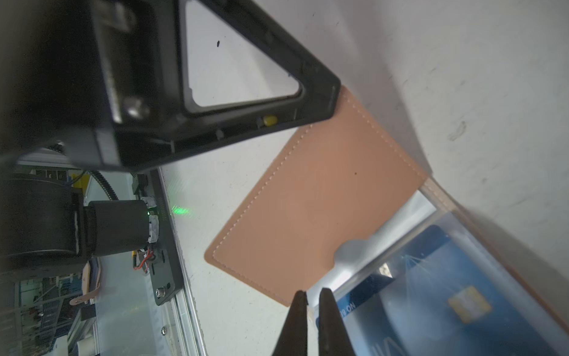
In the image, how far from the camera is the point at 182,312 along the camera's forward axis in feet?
0.81

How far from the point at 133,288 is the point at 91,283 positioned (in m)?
0.26

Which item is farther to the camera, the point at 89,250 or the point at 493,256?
the point at 89,250

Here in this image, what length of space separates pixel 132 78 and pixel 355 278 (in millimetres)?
126

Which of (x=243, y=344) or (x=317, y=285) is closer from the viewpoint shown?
(x=317, y=285)

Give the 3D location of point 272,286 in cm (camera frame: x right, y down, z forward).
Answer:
(-0.7, 5.9, 11.8)

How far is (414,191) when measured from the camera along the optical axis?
0.10 m

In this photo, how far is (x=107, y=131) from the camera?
6.6 cm

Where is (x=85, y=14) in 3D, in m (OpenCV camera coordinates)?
(-0.050, -0.038, 0.054)

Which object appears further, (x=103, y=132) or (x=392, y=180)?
(x=392, y=180)

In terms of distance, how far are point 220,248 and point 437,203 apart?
0.349 ft

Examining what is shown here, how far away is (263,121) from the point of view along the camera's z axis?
0.292 ft

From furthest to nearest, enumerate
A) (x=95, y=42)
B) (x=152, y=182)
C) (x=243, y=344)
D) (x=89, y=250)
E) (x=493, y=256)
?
(x=152, y=182) → (x=89, y=250) → (x=243, y=344) → (x=493, y=256) → (x=95, y=42)

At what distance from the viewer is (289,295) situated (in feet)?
0.40

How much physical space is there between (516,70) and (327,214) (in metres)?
0.09

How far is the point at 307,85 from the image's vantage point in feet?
0.28

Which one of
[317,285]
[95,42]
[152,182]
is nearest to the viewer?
[95,42]

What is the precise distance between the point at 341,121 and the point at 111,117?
8.4 cm

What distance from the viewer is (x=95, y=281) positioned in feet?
1.64

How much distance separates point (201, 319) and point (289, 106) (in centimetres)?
23.0

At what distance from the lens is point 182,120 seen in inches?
3.11

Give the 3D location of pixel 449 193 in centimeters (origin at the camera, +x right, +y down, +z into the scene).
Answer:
(7.3, 0.6, 8.7)

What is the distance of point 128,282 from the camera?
1.213 feet
